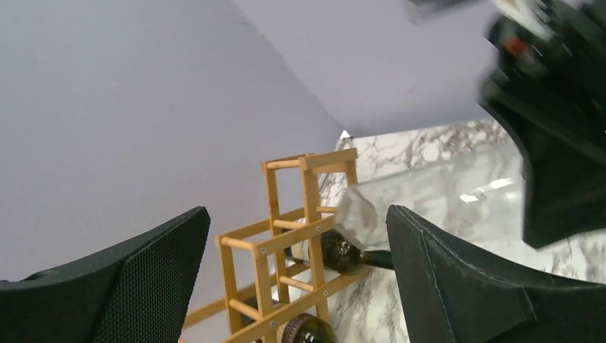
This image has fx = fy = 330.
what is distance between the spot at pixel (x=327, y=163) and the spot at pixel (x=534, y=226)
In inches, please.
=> 14.6
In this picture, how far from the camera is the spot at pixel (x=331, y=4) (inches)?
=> 25.3
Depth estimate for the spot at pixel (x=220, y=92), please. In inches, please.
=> 28.3
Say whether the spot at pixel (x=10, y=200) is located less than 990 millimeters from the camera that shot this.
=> Yep
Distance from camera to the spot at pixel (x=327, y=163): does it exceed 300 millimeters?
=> Yep
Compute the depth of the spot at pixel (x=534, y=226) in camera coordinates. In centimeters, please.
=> 18.6
